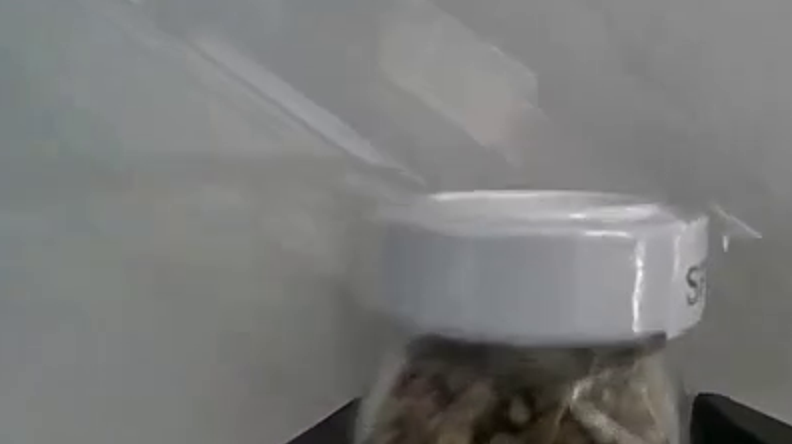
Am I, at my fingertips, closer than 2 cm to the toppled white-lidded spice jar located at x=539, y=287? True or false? False
